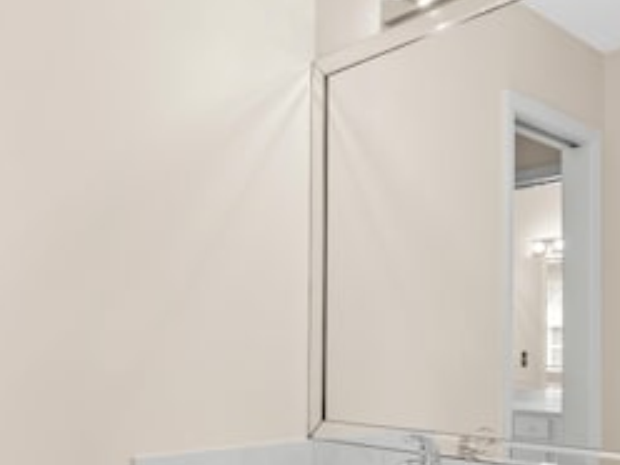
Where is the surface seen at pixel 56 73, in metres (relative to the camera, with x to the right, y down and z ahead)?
(-0.55, -0.33, 1.64)

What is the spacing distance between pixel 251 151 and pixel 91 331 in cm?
66

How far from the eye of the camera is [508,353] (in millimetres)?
1675

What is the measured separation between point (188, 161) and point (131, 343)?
47 centimetres

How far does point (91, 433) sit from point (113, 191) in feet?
1.80

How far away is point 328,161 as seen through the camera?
2.13 meters

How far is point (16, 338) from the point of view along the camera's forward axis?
149 centimetres

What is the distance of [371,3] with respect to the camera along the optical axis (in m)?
2.08

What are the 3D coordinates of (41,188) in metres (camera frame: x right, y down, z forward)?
(-0.58, -0.09, 1.58)

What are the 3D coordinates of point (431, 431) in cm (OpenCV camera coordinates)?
(30, 50, 180)

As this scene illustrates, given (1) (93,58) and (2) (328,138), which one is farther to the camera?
(2) (328,138)

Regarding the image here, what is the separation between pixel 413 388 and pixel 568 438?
0.42 metres

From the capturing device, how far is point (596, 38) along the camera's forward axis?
162 centimetres

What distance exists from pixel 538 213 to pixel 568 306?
21cm

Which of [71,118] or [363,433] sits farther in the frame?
[363,433]

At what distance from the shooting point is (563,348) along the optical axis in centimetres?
159

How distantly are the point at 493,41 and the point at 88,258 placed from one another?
1.04 meters

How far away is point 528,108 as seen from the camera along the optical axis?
173 centimetres

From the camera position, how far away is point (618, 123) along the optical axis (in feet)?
5.17

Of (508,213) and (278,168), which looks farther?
(278,168)

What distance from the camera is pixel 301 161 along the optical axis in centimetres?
212
